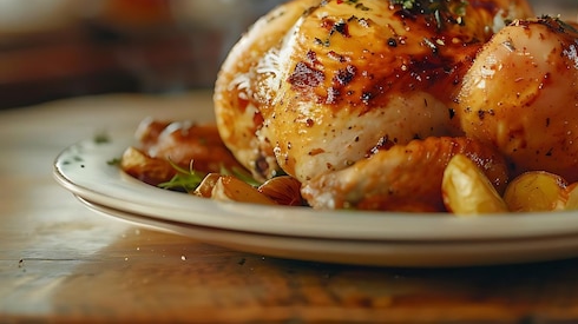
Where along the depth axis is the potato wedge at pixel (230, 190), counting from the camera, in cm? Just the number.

67.8

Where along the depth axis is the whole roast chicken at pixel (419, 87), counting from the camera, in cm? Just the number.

72.7

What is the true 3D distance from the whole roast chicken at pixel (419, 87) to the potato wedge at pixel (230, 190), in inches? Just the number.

4.7

